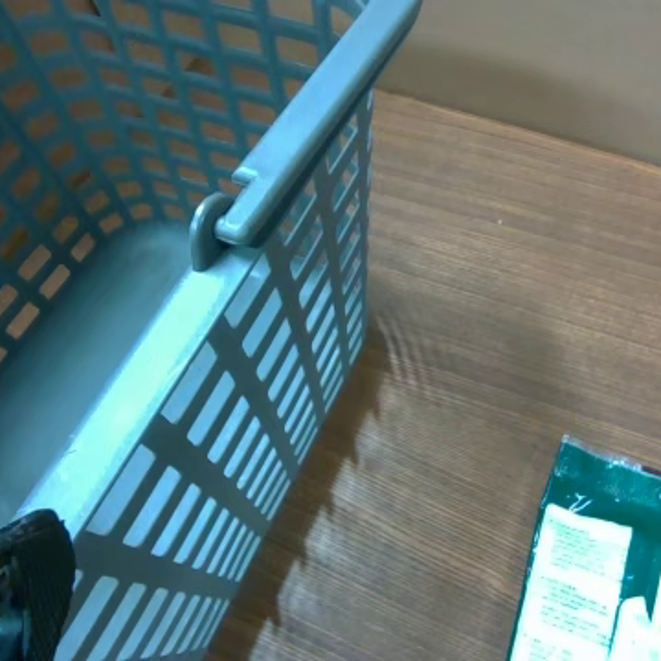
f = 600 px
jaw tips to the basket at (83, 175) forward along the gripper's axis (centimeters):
35.4
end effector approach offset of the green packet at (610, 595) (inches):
6.8
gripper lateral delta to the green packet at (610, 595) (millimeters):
right 131
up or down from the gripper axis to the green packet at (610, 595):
down
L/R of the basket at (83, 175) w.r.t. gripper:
left
